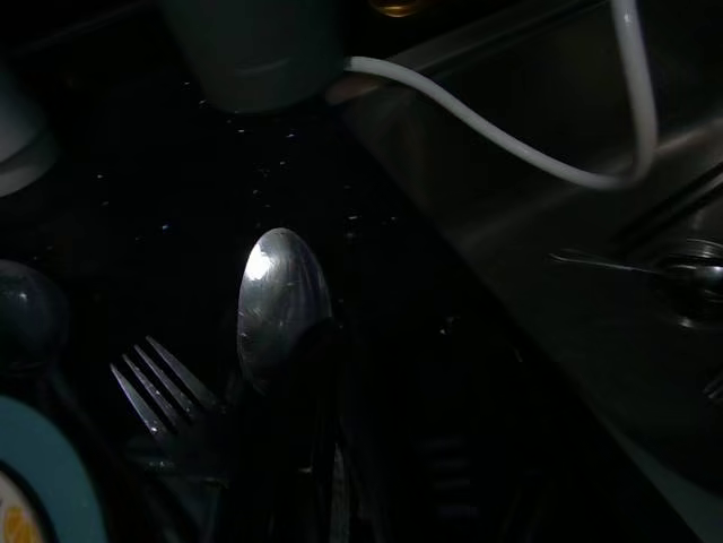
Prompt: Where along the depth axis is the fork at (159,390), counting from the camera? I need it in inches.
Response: around 7.3 inches

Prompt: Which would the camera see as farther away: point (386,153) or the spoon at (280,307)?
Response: point (386,153)

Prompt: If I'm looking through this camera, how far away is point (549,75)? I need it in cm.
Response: around 42.3 centimeters

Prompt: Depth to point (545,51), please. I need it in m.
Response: around 0.409 meters

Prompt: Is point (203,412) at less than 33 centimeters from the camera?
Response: yes

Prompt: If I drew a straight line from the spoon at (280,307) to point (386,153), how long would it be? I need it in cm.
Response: around 21.9 centimeters

